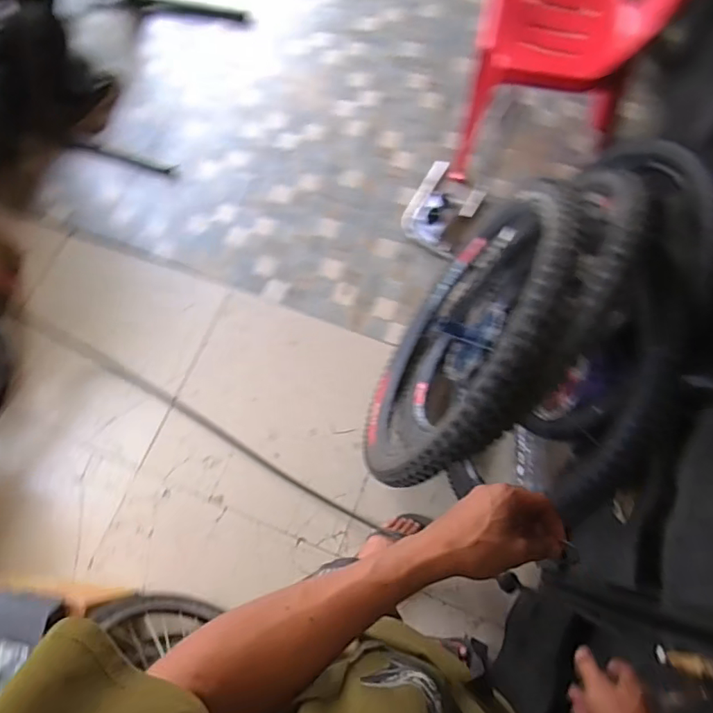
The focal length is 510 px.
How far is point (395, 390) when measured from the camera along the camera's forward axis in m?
1.387

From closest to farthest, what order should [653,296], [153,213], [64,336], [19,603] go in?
[653,296] → [19,603] → [64,336] → [153,213]

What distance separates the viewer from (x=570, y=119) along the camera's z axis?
5.435ft

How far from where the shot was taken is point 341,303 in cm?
156.9

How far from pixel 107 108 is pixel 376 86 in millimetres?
968

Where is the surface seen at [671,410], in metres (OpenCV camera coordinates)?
(0.503, 0.087, 0.817)

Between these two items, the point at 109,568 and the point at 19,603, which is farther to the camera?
the point at 109,568

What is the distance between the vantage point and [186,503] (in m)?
1.409

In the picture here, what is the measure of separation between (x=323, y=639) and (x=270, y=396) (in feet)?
3.666

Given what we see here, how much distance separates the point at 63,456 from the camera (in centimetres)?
146.5

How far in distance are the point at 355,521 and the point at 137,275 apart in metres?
1.021

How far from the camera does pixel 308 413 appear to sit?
1461 mm

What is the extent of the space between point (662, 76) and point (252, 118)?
1.381 meters

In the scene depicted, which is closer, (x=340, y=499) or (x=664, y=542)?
(x=664, y=542)

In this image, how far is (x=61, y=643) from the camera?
265mm

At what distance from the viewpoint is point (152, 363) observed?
1.538 meters

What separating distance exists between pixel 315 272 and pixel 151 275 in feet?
1.718

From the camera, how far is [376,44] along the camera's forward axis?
187.1cm

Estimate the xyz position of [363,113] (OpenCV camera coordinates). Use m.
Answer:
(0.023, -0.855, 1.798)

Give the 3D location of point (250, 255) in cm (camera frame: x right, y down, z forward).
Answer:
(-34.4, -32.8, 166.2)

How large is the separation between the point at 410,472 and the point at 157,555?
0.843 meters

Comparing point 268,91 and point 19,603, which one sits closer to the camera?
point 19,603

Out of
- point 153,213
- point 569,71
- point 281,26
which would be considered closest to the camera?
point 569,71
